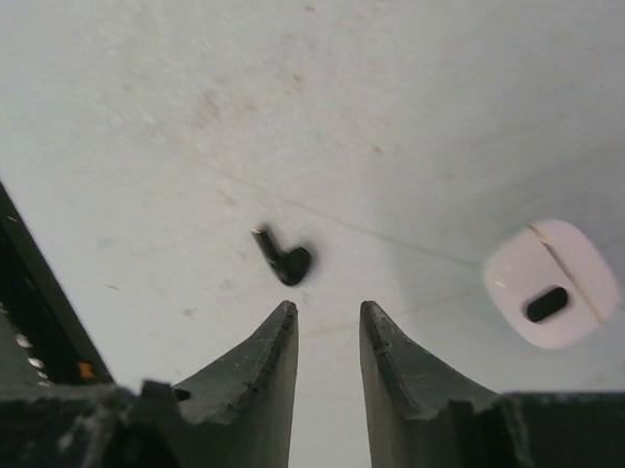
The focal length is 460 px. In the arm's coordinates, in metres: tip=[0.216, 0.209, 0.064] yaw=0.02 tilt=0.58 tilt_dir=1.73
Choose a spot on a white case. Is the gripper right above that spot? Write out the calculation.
White case: pixel (552, 283)
Going straight down, the gripper lands at: (341, 252)
Error right in the picture: about 0.086 m
Error up in the picture: about -0.005 m
Picture right, in the arm's axes = (cos(yaw), sin(yaw)) = (cos(0.02), sin(0.02)) = (1.000, 0.020)
Picture up, in the arm's axes = (-sin(yaw), cos(yaw)) = (-0.020, 1.000)
Move = error right * picture right + error up * picture up = 0.086 * (1.000, 0.020) + (-0.005) * (-0.020, 1.000) = (0.086, -0.003) m
Goal = tip + move = (0.216, 0.209) + (0.086, -0.003) = (0.302, 0.206) m
Length of the move = sqrt(0.086^2 + (-0.003)^2) = 0.086 m
Lined up (within 0.02 m)? 0.086 >= 0.02, so no
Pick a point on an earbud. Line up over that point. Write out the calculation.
Earbud: pixel (284, 259)
Going straight down, the gripper lands at: (341, 252)
Error right in the picture: about -0.025 m
Error up in the picture: about -0.002 m
Picture right, in the arm's axes = (cos(yaw), sin(yaw)) = (cos(0.02), sin(0.02)) = (1.000, 0.020)
Picture up, in the arm's axes = (-sin(yaw), cos(yaw)) = (-0.020, 1.000)
Move = error right * picture right + error up * picture up = -0.025 * (1.000, 0.020) + (-0.002) * (-0.020, 1.000) = (-0.025, -0.003) m
Goal = tip + move = (0.216, 0.209) + (-0.025, -0.003) = (0.191, 0.206) m
Length of the move = sqrt((-0.025)^2 + (-0.003)^2) = 0.025 m
Lined up before moving (within 0.02 m)? 0.025 >= 0.02, so no
